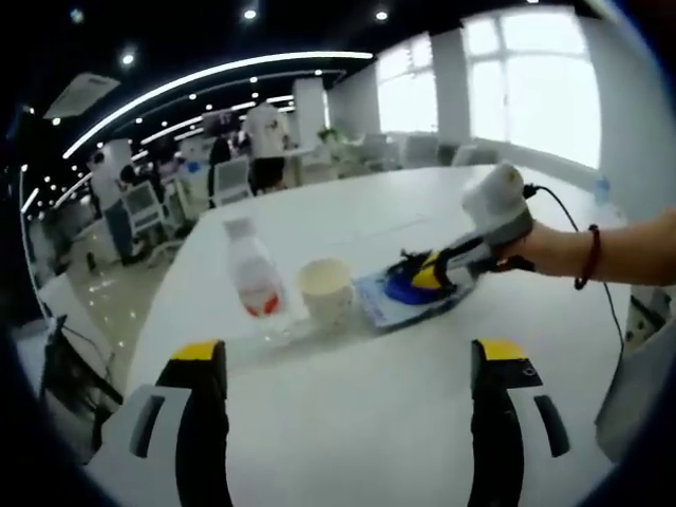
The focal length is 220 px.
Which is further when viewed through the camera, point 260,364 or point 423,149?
point 423,149

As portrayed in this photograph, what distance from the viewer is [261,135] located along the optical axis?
6.980ft

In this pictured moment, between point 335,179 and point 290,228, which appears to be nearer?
point 290,228

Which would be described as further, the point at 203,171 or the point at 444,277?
the point at 203,171

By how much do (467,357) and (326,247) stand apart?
1.149ft

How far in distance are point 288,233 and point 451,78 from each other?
10.245 feet

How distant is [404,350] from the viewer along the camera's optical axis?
247 millimetres

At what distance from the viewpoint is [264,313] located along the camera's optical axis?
0.23 m

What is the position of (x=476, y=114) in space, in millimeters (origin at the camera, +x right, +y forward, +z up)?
(1596, 2058, 1640)

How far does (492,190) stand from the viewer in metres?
0.18

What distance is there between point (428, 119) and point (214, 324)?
3595mm

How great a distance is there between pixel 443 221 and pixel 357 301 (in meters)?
0.36

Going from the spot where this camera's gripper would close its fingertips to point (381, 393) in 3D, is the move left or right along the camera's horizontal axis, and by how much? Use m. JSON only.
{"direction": "right", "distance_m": 0.039}

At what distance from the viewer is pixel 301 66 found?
3.73 metres

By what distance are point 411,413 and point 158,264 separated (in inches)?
115.27

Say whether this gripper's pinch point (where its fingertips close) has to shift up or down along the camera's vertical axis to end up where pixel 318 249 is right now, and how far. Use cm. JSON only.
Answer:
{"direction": "up", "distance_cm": 4.7}

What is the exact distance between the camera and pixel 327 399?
19.8cm

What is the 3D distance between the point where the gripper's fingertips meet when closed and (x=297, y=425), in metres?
0.14

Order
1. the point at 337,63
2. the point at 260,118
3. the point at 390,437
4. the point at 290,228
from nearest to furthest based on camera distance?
the point at 390,437 < the point at 290,228 < the point at 260,118 < the point at 337,63

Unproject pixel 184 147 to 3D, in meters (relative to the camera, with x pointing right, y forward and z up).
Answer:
(-4.049, 4.080, 2.507)

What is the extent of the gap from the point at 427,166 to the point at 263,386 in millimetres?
2599

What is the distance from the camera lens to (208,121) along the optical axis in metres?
2.18

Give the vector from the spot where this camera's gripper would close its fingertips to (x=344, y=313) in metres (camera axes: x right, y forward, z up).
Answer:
(0.000, 0.145, -0.030)

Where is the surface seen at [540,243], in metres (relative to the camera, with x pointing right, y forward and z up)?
(0.204, 0.172, 0.005)

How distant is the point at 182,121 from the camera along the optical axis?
4.16m

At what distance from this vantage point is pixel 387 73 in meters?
3.24

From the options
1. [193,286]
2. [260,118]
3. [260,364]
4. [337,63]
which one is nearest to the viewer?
[260,364]
